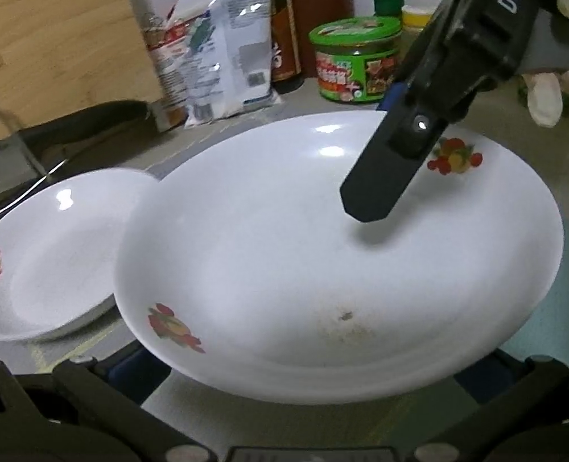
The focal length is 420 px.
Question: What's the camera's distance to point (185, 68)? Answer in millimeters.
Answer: About 416 millimeters.

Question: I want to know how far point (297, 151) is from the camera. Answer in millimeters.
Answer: It's 220 millimeters away.

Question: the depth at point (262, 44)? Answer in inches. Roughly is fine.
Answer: Around 17 inches.

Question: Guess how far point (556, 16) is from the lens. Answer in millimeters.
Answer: Somewhere near 139 millimeters.

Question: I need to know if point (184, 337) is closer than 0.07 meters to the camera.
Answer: No.

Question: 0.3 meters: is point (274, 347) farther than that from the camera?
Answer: No.

